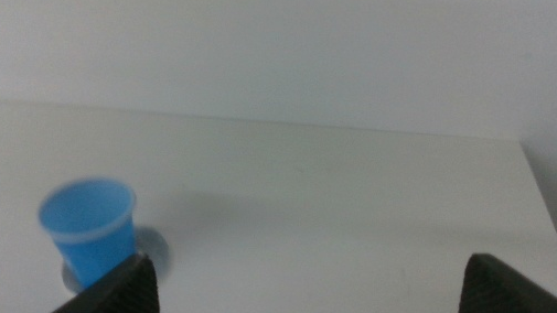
Need the left-right offset of the cup wrt the fingertips. No need to be exact.
left by 17 cm

How much farther forward along the approach axis is the cup than the fingertips? No need to be exact.
roughly 27 cm

